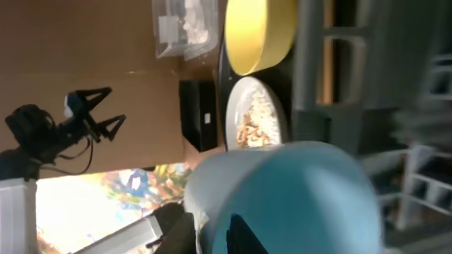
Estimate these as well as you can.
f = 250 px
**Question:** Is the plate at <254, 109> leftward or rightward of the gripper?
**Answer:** Right, I think.

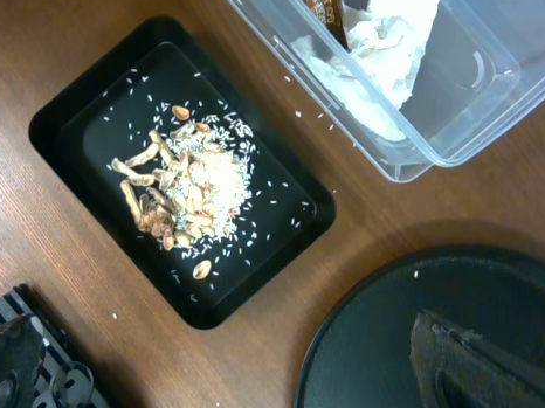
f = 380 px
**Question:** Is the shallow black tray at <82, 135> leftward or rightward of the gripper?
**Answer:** Left, I think.

